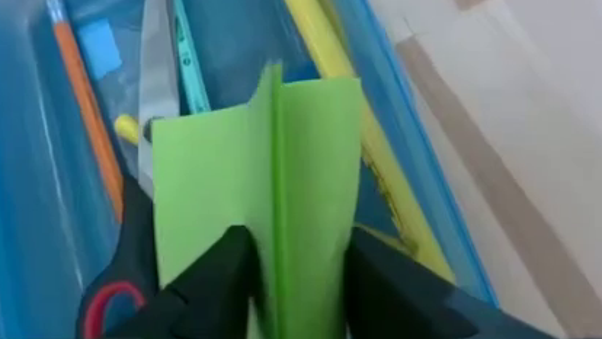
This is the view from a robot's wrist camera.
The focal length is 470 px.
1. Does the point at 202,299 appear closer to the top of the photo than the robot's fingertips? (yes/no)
no
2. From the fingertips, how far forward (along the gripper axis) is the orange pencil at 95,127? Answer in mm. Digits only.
90
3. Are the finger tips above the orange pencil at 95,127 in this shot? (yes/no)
no
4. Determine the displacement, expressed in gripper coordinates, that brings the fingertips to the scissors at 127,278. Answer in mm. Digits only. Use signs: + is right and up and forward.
-52, -34, 39
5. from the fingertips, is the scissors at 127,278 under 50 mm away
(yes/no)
no
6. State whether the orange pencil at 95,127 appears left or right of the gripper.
left
